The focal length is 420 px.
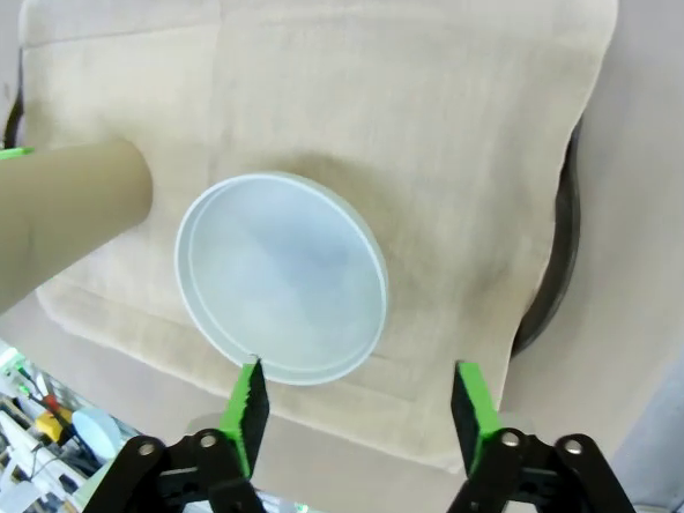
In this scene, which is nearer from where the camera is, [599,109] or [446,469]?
[599,109]

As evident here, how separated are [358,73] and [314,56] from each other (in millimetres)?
26

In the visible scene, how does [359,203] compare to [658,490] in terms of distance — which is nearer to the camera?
[359,203]

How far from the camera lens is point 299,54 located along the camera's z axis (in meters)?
0.205

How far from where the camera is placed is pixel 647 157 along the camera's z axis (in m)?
0.175

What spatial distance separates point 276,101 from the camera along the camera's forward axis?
219 millimetres

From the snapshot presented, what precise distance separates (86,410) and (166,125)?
661 millimetres

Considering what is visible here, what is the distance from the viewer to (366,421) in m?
0.266

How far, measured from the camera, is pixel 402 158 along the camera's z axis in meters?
0.211

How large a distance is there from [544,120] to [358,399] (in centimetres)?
20.1

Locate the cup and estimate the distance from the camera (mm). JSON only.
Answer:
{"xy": [54, 235], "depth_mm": 183}

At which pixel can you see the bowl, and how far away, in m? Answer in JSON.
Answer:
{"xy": [283, 276], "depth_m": 0.247}

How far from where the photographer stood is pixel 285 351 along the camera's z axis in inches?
9.23

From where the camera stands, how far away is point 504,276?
0.213 metres

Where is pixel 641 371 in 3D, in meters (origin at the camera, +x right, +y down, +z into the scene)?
(0.195, 0.074, 0.217)

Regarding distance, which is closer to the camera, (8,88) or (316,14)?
(316,14)

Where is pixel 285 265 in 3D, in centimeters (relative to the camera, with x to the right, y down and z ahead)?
(-3.3, 0.5, 24.5)

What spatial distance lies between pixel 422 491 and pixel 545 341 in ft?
0.575

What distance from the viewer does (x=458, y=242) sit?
218mm
